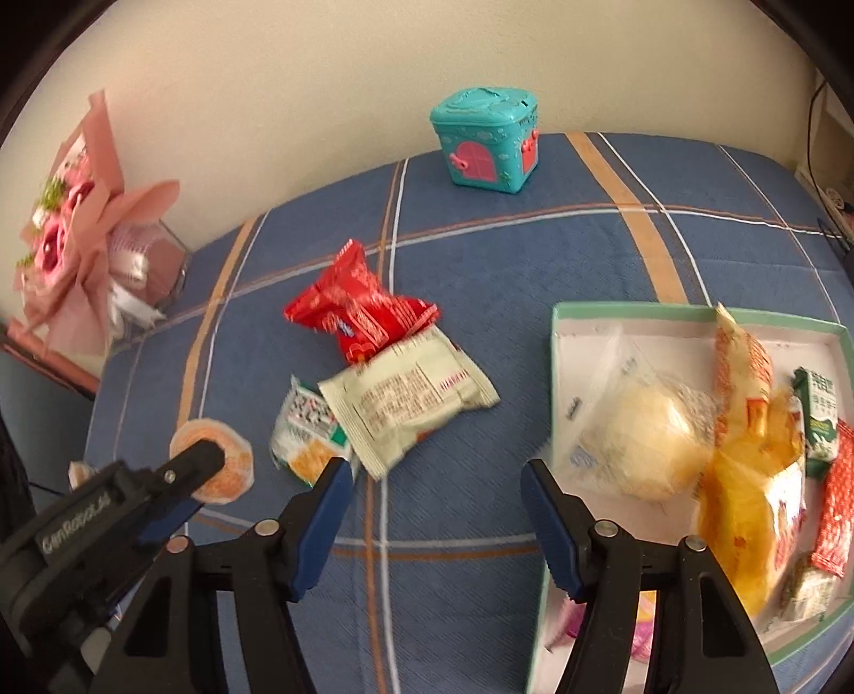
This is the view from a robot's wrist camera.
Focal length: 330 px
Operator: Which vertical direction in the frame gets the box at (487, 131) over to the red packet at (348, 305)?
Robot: Down.
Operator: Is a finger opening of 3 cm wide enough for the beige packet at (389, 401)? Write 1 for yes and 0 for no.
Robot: 0
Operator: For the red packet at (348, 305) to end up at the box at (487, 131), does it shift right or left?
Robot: Right.
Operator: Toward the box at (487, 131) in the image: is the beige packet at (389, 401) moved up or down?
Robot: Up.
